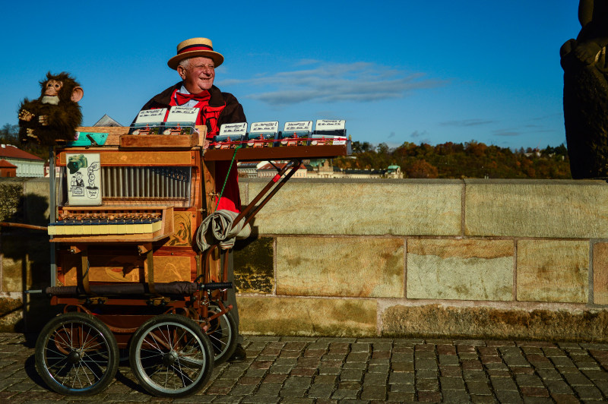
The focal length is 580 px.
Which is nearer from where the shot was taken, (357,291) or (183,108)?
(183,108)

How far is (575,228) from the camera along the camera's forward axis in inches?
201

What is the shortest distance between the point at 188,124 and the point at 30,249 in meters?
2.48

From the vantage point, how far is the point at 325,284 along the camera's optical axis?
538 cm

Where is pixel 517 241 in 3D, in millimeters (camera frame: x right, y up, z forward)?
(1883, -346, 5164)

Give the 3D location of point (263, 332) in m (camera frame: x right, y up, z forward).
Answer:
(-0.38, -1.23, 5.49)

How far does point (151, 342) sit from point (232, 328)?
2.20ft

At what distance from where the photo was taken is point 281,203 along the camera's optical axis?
544 cm

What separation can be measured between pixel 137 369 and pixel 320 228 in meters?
2.11

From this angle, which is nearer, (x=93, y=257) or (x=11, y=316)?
(x=93, y=257)

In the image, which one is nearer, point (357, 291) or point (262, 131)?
point (262, 131)

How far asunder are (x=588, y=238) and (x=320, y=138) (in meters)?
2.66

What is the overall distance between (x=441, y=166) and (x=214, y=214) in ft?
68.2

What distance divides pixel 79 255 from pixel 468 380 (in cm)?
296

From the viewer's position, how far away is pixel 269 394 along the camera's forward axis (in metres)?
4.02

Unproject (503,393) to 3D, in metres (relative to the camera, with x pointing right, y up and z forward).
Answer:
(1.35, -1.29, 3.95)

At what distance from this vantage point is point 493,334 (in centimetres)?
522

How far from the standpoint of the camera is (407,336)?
5332mm

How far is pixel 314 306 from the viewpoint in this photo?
17.7 feet

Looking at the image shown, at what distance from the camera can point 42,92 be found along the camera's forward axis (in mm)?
4309

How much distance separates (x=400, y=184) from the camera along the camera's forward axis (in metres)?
5.29
